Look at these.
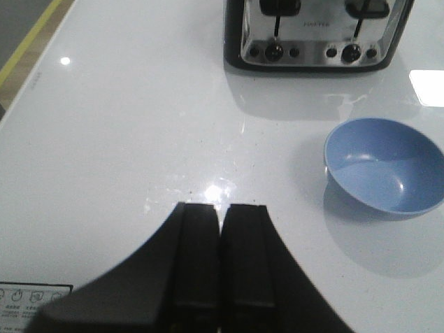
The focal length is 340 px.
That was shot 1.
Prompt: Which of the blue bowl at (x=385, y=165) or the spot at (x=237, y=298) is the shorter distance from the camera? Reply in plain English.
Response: Looks like the spot at (x=237, y=298).

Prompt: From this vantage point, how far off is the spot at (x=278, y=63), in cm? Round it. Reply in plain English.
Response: Looks like 53 cm.

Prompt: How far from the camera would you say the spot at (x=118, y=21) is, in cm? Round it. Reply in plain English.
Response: The spot at (x=118, y=21) sits about 66 cm away.

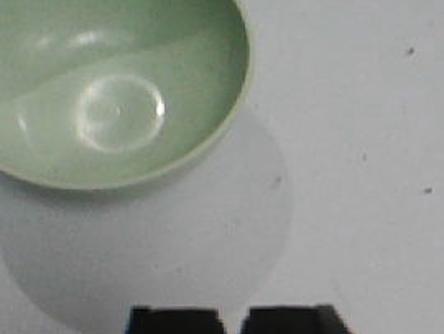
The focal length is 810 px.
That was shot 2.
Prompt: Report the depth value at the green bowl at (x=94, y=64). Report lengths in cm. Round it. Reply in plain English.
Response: The camera is 41 cm from the green bowl at (x=94, y=64).

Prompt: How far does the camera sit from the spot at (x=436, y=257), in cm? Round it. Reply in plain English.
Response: Roughly 37 cm.

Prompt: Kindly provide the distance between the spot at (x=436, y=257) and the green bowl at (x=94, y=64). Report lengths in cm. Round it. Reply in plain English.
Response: About 19 cm apart.

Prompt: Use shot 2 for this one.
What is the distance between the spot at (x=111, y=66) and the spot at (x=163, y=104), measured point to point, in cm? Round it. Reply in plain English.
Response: It's about 4 cm.

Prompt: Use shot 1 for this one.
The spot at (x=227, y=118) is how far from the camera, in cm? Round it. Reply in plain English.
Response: It's about 50 cm away.

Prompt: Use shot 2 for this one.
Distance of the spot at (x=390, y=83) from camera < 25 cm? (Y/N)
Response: N

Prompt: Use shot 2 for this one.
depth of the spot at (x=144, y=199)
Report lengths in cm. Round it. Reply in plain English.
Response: Approximately 38 cm.

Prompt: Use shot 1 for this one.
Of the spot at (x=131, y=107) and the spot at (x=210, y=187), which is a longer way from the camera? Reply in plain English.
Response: That's the spot at (x=131, y=107).

